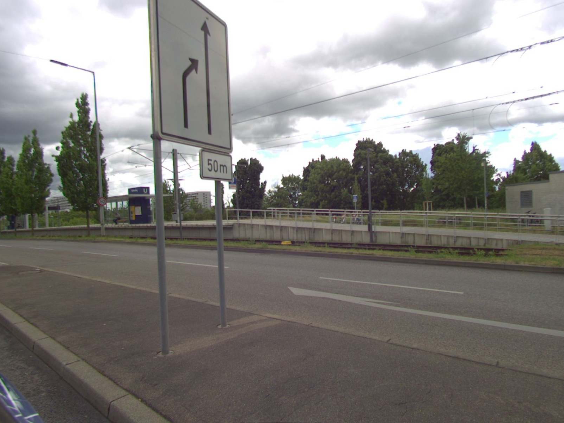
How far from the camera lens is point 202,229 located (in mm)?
26142

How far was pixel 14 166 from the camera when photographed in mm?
36439

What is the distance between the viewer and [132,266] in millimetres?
11052

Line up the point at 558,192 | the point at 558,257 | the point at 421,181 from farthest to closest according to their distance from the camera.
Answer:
1. the point at 421,181
2. the point at 558,192
3. the point at 558,257

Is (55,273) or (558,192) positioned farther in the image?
(558,192)

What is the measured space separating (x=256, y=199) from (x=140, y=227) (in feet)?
92.7

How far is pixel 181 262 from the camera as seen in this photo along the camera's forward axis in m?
11.6

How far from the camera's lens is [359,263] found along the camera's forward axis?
10.1 metres

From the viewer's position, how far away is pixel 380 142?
151ft

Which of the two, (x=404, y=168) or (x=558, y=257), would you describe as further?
(x=404, y=168)

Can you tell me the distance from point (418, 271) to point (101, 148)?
84.8ft

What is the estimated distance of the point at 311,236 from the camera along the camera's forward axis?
20281 millimetres

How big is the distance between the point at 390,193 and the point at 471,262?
36.0m

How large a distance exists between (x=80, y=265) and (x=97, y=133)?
15488 millimetres

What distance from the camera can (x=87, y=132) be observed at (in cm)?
2596

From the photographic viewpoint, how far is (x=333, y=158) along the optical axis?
49.5m

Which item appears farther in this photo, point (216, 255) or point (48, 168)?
point (48, 168)

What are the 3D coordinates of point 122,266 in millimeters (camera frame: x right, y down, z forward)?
(-4969, 1672, 10957)

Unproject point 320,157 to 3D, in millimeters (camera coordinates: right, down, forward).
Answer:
(5602, -7724, 51348)

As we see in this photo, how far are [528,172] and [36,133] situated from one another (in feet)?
177

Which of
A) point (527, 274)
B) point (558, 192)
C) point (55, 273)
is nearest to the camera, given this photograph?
point (527, 274)

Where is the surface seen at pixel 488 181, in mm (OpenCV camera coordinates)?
(16994, -2407, 28911)

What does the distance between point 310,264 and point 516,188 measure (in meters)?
27.3
